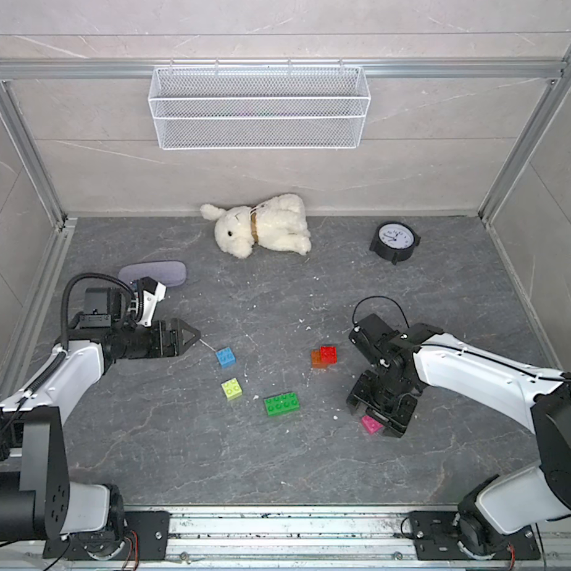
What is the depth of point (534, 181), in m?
1.085
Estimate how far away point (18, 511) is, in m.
0.427
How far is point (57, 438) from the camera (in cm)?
45.8
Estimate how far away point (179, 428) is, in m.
0.869
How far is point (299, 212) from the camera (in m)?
1.091
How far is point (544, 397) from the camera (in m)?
0.468
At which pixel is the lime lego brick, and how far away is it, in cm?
(232, 388), 90.1 cm
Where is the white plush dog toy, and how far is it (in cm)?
(278, 220), 107.7 cm
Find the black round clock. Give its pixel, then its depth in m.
(394, 242), 1.136 m
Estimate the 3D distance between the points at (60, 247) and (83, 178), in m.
0.195
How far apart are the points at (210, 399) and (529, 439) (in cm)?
61.9
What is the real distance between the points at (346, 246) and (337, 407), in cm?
42.8
